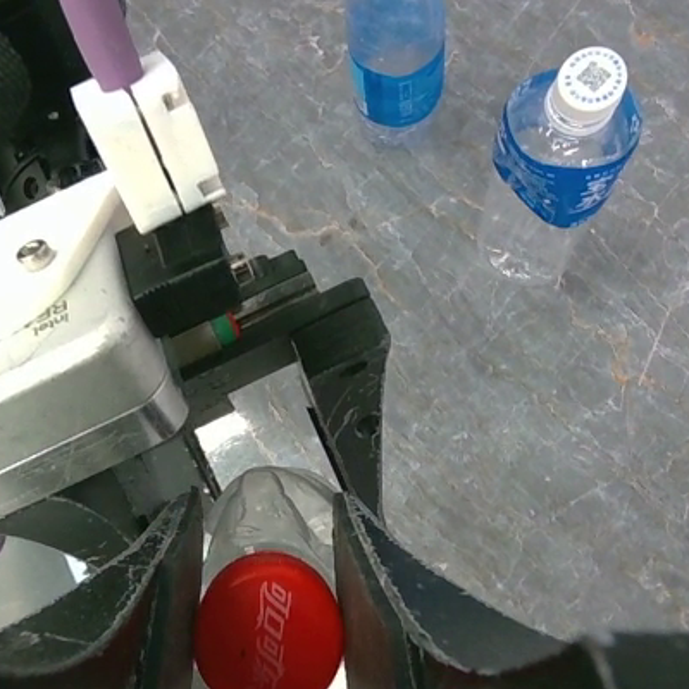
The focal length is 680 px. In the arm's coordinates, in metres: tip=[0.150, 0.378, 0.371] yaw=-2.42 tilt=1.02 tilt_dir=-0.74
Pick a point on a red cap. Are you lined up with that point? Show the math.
Red cap: pixel (267, 634)
Spot straight below the gripper: (292, 509)
Error right in the image ~ 0.004 m
Error up in the image ~ -0.022 m
Image right, in the arm's axes = (cos(yaw), sin(yaw)) = (cos(-2.42), sin(-2.42)) = (-0.751, -0.661)
Image up, in the arm's axes = (-sin(yaw), cos(yaw)) = (0.661, -0.751)
Move = error right * image right + error up * image up = 0.004 * (-0.751, -0.661) + (-0.022) * (0.661, -0.751) = (-0.018, 0.014) m
Goal = tip + move = (0.150, 0.378) + (-0.018, 0.014) = (0.132, 0.392) m
Length of the move = sqrt((-0.018)**2 + 0.014**2) = 0.023 m
Lined up (within 0.02 m)? 0.023 >= 0.02, so no
